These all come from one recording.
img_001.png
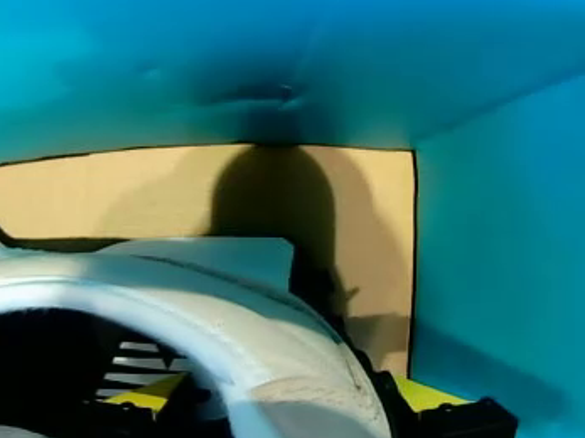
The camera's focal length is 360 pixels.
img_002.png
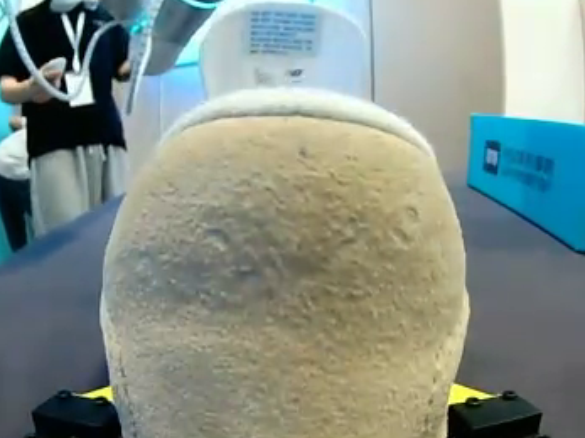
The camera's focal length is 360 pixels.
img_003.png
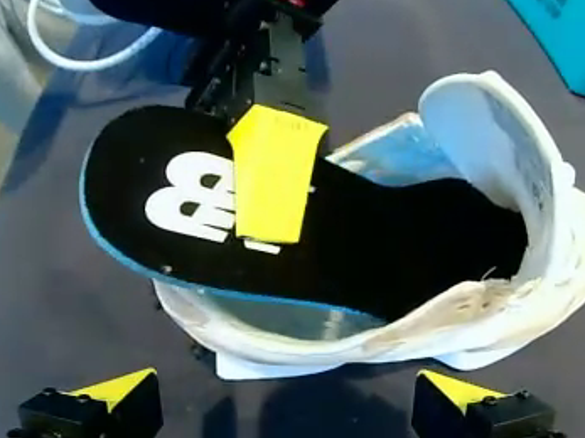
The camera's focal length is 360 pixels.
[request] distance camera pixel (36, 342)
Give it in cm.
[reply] 22.1
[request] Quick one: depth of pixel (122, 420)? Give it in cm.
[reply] 7.4
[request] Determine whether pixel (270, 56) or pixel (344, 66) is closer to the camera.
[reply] pixel (270, 56)
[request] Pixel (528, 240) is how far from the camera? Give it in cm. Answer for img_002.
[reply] 34.2
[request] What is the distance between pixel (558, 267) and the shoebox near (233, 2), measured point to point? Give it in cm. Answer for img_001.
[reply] 9.7
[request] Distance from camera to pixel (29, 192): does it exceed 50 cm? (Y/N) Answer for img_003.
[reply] N.
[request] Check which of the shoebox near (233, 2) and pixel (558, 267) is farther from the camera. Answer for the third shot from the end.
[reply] pixel (558, 267)
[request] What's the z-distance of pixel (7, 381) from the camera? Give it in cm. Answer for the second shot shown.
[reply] 13.4
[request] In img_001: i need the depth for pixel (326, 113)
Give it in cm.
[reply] 11.3
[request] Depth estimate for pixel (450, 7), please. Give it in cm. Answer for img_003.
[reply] 36.4
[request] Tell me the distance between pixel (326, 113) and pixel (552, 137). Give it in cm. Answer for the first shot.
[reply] 7.1
